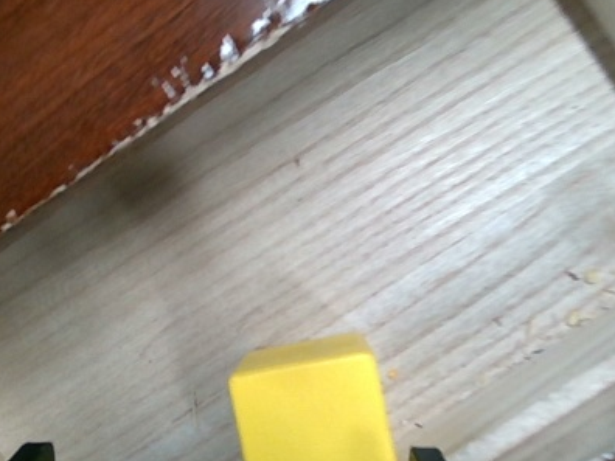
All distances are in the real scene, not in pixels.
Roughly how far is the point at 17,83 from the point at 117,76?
2.9cm

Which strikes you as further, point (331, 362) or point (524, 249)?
point (524, 249)

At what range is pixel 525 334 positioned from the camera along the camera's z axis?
0.801 feet

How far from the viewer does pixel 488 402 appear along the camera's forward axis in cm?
22.9

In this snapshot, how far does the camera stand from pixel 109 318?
246 mm

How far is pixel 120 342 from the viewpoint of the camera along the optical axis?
0.25 m

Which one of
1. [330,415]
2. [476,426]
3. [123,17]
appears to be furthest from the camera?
[476,426]

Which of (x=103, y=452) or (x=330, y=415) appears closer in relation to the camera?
(x=330, y=415)

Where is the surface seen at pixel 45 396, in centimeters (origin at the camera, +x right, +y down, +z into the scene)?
(-11.0, 7.0, 24.5)

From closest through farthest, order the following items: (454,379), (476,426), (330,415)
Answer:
1. (330,415)
2. (476,426)
3. (454,379)

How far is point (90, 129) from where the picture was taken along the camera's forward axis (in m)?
0.16

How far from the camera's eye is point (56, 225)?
0.25 meters

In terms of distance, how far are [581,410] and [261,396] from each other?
0.349 feet

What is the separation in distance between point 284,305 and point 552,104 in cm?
13.5

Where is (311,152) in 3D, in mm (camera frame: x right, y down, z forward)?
(1, -32, 248)

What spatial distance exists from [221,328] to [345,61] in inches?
4.77

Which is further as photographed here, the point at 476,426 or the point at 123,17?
the point at 476,426

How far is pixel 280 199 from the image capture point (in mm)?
248

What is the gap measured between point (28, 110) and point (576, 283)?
0.687 ft

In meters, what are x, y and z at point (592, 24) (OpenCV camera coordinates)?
(0.114, -0.083, 0.248)

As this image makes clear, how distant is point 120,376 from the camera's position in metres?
0.24

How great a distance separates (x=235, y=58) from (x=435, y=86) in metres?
0.11

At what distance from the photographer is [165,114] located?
0.530 ft
